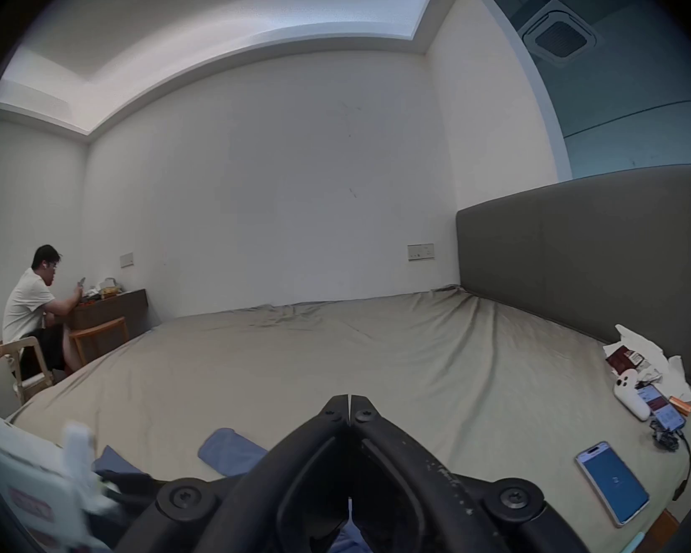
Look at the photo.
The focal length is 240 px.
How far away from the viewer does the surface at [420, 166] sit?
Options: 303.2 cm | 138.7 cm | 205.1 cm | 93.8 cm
138.7 cm
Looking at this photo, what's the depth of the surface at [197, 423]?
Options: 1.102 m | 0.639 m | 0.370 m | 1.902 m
0.370 m
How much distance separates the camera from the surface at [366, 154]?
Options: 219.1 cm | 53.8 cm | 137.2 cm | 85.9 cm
137.2 cm
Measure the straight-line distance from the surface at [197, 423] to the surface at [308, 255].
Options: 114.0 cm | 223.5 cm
114.0 cm
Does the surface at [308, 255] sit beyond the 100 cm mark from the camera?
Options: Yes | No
Yes
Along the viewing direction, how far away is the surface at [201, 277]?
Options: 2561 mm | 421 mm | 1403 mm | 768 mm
1403 mm
